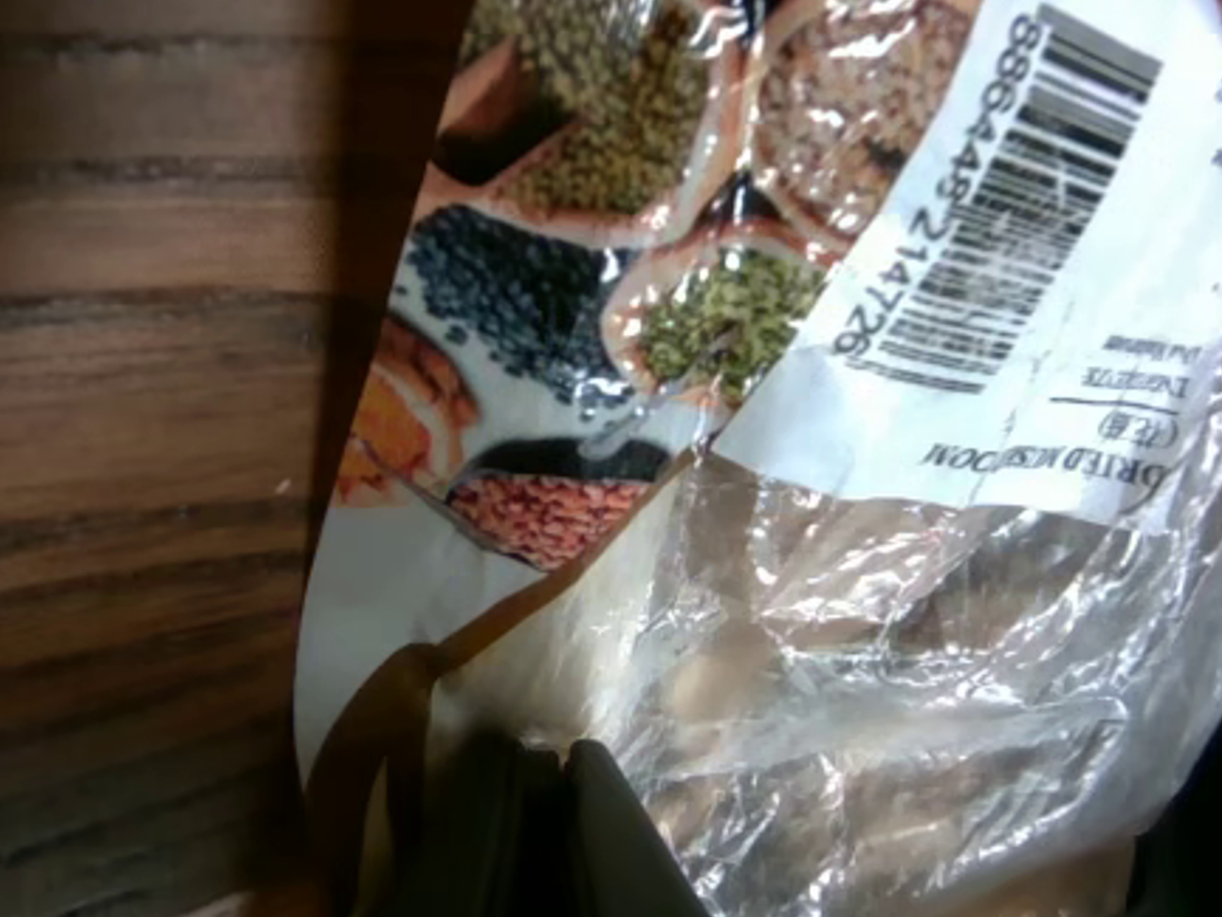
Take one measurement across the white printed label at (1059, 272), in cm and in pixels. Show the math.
True size: about 6.2 cm
Edges: (927, 502), (1215, 3)
Size in pixels = sqrt((1215 - 927)^2 + (502 - 3)^2) = 576 px
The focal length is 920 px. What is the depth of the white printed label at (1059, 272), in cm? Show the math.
Depth = focal length * true size / size in pixels = 920 * 6.2 / 576 = 9.9 cm
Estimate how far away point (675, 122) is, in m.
0.070
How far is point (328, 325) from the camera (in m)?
0.061
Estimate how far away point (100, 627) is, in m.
0.062
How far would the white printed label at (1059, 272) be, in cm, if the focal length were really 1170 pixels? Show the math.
Depth = focal length * true size / size in pixels = 1170 * 6.2 / 576 = 12.6 cm
